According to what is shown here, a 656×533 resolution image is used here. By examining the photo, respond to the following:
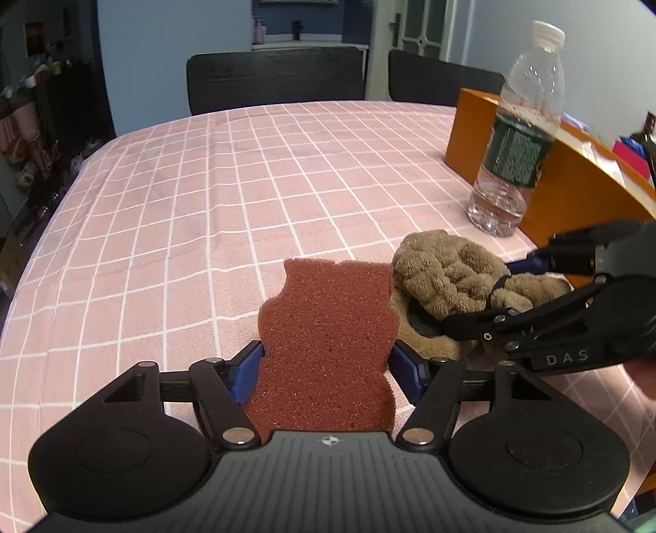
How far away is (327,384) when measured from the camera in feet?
0.436

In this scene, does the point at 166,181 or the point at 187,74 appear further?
the point at 187,74

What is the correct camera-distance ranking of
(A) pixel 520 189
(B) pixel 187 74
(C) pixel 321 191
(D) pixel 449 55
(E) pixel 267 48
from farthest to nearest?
(E) pixel 267 48 → (D) pixel 449 55 → (B) pixel 187 74 → (C) pixel 321 191 → (A) pixel 520 189

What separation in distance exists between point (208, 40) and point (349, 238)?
180.6 cm

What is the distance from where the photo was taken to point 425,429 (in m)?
0.063

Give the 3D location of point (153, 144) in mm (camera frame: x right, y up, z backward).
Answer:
(-303, 224, -431)

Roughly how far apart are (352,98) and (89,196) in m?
0.602

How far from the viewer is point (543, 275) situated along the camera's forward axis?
0.169m

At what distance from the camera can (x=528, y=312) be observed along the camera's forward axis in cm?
13.3

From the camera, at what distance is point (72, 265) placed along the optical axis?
0.228 meters

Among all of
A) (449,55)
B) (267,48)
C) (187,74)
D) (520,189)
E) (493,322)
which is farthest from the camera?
(267,48)

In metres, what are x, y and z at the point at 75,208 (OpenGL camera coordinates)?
(-0.343, 0.088, -0.301)

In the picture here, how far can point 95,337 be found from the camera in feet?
0.590

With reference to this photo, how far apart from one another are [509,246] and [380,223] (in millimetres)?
141

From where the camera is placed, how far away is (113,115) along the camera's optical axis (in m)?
1.363

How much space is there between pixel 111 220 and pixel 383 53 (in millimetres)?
2059

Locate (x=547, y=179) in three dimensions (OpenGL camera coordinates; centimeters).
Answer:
(22.6, 9.8, -24.9)

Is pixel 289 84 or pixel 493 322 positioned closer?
pixel 493 322

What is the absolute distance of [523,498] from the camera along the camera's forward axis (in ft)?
0.115

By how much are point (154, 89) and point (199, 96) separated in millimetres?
1333

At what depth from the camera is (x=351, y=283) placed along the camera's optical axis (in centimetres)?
15.7

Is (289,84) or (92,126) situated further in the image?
(92,126)

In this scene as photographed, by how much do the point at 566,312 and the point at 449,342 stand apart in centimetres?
7.8
